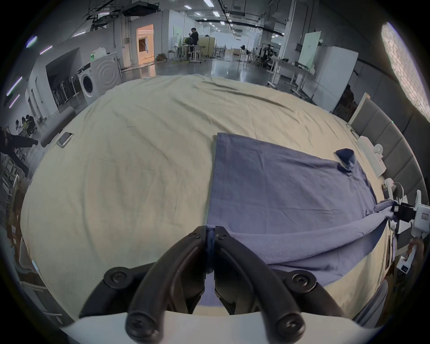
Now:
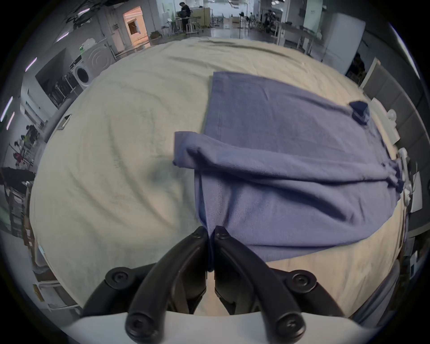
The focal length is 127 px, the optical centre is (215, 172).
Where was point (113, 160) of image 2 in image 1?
[125, 215]
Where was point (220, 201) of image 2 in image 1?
hidden
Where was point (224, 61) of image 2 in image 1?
[226, 116]
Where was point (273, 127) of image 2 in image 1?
[265, 197]
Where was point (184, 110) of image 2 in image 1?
[190, 177]
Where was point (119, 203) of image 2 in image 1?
[134, 257]
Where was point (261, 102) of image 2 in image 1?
[257, 171]
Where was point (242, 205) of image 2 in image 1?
hidden
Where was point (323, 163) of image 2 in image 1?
[304, 224]
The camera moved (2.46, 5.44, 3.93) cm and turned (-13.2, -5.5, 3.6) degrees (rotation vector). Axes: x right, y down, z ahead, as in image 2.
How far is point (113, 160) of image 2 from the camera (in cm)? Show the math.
In image 1: (125, 215)
Lens distortion: too large to triangulate
Estimated depth ≈ 14.6 cm
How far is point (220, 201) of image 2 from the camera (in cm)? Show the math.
In image 1: hidden, so can't triangulate
Estimated depth ≈ 12.6 cm
